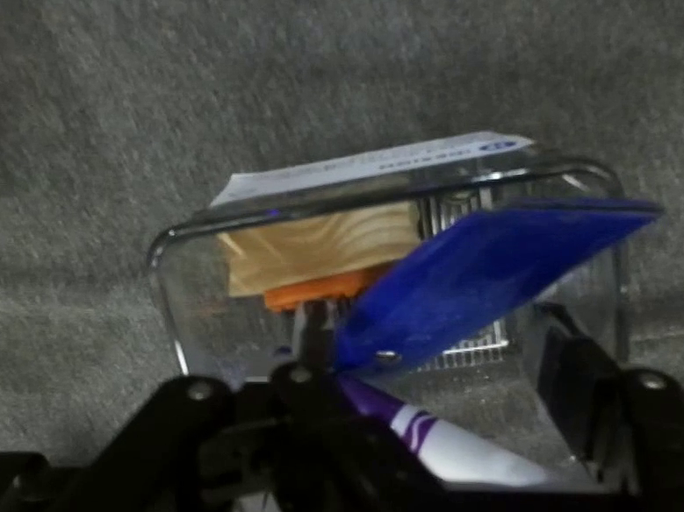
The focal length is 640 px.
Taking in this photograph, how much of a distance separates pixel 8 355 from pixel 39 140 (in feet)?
0.297

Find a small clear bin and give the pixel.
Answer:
(169, 304)

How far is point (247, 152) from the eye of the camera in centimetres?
21.1

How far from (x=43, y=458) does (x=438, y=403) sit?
147 millimetres

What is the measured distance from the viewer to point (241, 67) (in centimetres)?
20.1

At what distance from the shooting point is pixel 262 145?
21.0cm

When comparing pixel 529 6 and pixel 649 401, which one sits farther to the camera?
pixel 529 6

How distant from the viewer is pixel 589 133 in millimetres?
201

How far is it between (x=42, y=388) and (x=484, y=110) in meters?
0.198

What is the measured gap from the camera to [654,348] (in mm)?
228

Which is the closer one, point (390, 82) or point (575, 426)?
point (575, 426)

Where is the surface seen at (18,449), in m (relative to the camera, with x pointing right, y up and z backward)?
(-0.137, -0.082, -0.267)

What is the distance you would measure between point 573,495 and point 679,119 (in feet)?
0.471

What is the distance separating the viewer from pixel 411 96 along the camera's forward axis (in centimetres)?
20.1

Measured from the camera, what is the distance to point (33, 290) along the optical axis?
0.236m

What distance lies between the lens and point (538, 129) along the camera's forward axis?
202 mm

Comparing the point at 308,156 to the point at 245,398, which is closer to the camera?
the point at 245,398

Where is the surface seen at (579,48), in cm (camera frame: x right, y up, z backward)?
(6.9, 6.0, -19.2)
